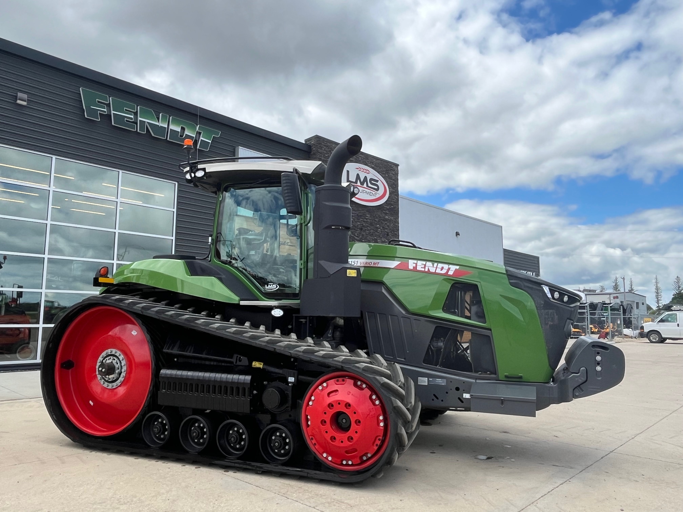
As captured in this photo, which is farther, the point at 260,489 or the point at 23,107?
the point at 23,107

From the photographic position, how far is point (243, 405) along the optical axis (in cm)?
443

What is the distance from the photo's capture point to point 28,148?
1123 cm

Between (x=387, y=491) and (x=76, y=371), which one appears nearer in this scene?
(x=387, y=491)

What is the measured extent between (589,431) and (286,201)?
4.76 metres

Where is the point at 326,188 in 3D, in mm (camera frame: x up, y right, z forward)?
(593, -134, 4555)

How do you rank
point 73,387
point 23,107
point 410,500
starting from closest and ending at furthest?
1. point 410,500
2. point 73,387
3. point 23,107

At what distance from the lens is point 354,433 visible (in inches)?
156

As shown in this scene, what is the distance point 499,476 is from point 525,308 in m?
1.45

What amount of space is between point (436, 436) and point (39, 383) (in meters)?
7.45

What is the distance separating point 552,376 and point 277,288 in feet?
8.51

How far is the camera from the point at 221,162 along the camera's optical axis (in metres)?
5.19

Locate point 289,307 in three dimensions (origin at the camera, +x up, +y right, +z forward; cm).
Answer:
(-47, -47, 475)

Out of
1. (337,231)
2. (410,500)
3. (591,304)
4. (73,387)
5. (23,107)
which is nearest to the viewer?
(410,500)

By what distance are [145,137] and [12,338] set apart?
218 inches

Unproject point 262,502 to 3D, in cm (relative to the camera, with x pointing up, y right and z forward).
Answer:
(-169, -54, 357)

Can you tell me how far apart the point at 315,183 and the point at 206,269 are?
4.50 ft

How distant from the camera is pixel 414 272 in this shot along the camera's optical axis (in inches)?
192

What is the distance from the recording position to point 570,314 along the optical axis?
4.76m

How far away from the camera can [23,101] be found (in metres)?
11.0

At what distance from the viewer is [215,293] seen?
4746mm

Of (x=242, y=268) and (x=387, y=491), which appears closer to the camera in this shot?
(x=387, y=491)

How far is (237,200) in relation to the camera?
17.1 feet
